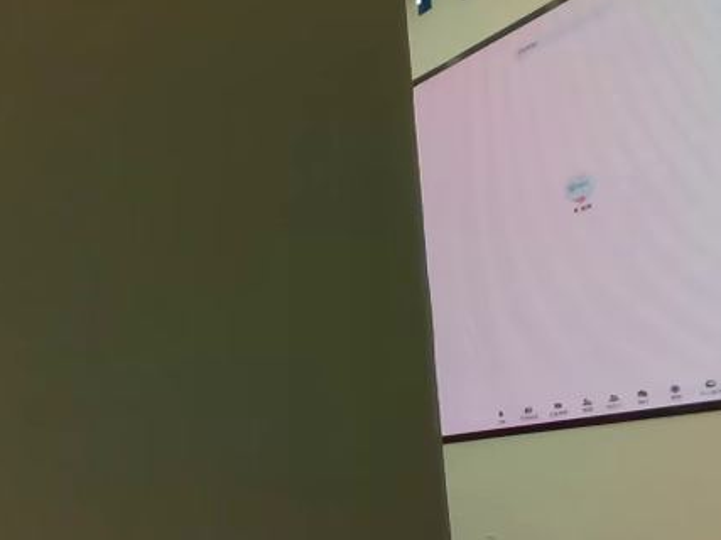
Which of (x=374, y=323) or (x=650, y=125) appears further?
(x=650, y=125)

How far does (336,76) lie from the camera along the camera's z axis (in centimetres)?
58.5

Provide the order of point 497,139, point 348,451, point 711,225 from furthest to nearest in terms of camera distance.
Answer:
point 497,139 > point 711,225 > point 348,451

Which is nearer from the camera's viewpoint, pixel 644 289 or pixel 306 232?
pixel 306 232

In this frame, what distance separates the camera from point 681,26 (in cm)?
508.5

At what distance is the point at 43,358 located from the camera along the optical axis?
457mm

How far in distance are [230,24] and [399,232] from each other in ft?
0.49

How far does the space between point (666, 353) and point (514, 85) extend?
5.462 feet

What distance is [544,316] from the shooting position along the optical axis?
5.86m

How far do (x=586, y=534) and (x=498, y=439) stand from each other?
0.83 m

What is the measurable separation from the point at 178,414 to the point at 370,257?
0.15 metres

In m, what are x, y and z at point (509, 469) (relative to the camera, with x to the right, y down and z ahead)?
(0.866, 1.171, 6.033)

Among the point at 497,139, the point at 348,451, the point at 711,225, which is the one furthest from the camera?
the point at 497,139

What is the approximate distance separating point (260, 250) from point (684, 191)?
16.085 feet

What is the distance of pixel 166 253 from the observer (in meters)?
0.50

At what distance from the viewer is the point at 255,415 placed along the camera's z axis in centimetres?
51.6

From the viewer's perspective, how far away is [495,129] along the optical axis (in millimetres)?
5882

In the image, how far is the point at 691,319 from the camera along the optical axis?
5195 mm

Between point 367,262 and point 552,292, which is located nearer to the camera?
point 367,262

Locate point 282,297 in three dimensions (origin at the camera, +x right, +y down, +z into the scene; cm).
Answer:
(-4.1, 1.5, 53.7)

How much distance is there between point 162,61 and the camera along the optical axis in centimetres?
52.2

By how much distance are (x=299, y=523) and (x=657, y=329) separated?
507.0 centimetres

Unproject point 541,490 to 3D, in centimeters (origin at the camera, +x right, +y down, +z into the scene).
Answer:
(101.1, 124.0, 581.4)
